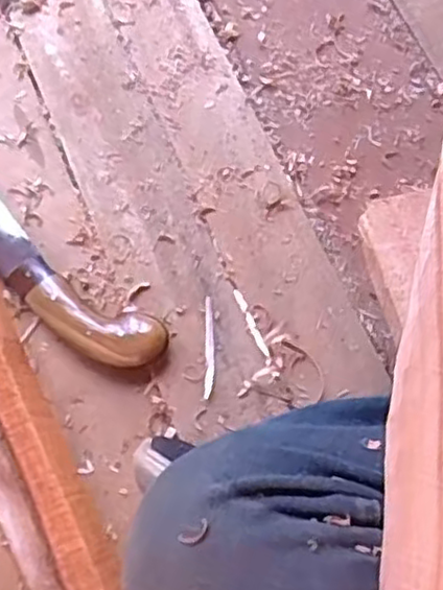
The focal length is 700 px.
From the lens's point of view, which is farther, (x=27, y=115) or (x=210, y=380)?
(x=27, y=115)

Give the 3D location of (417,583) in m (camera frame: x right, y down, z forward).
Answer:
(0.093, 0.135, 0.328)

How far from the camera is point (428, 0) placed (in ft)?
2.23

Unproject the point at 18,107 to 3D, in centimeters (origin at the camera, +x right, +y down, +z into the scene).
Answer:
(-18.8, -18.0, 69.1)

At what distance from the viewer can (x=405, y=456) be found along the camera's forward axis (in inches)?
13.59

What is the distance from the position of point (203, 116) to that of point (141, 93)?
65 mm

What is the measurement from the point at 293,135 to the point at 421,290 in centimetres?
33.2

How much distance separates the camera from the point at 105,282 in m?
0.63

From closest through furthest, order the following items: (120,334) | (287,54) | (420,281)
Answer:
(420,281) < (120,334) < (287,54)

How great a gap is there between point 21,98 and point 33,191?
10.1 cm

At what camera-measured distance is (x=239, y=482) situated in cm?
35.1

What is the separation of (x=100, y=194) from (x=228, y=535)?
393 mm

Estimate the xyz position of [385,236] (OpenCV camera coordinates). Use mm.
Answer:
(112, -40, 462)

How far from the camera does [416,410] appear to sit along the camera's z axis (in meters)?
0.34

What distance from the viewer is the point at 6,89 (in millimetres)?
700

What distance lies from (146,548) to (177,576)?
0.02 m

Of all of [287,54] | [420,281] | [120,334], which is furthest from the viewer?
[287,54]

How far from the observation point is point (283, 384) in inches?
23.12

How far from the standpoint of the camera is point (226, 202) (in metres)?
0.64

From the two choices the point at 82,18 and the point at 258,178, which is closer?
the point at 258,178

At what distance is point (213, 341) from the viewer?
23.89 inches

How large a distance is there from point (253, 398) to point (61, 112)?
0.33 metres

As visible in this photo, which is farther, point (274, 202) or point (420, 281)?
point (274, 202)
